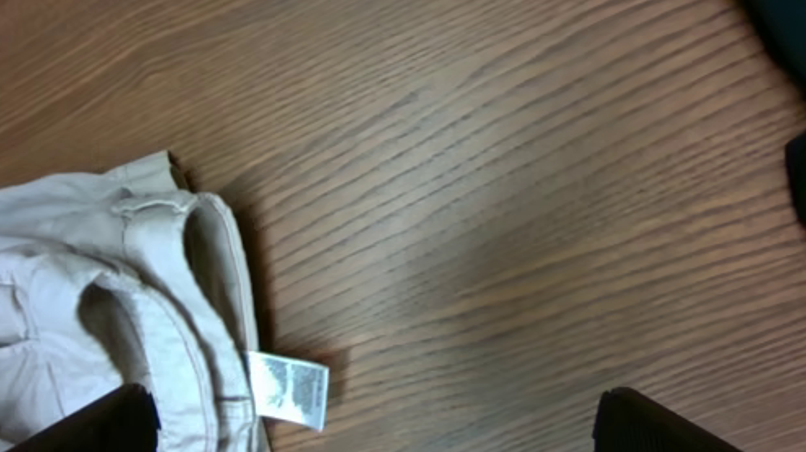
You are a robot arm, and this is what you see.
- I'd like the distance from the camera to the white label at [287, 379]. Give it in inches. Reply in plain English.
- The distance from the camera to the white label at [287, 379] comes out to 12.6 inches.
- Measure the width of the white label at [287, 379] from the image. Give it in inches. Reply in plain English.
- Measured across, the white label at [287, 379] comes to 1.9 inches.
